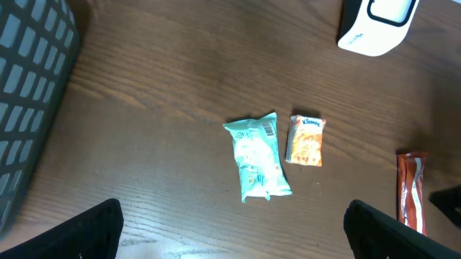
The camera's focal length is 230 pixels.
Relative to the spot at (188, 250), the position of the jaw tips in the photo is higher.
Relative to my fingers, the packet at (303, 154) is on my right.
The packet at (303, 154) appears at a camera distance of 34.8 cm.
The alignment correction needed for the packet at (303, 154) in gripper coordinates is 10.6 cm right and 11.3 cm down.
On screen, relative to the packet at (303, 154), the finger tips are lower.
